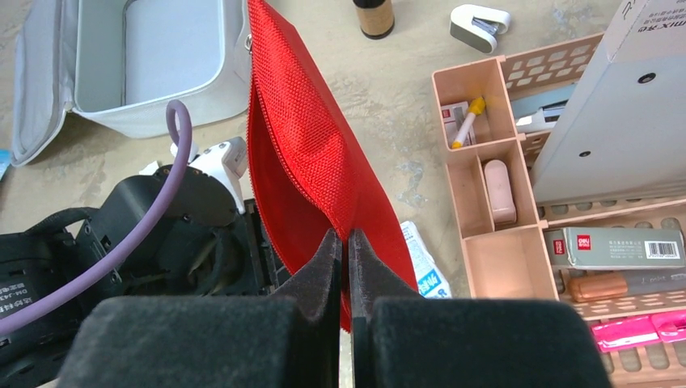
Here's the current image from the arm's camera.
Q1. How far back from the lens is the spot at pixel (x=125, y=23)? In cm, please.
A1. It's about 55.1 centimetres away.

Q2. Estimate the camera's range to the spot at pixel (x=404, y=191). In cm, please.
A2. About 41.8 centimetres from the camera.

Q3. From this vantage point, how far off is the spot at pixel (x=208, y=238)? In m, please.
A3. Estimated at 0.226 metres.

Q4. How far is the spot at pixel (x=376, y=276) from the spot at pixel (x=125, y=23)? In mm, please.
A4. Approximately 657 millimetres.

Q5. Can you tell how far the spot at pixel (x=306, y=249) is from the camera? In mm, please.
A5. I'd say 187 millimetres.

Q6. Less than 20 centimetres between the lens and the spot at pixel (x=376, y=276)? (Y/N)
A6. Y

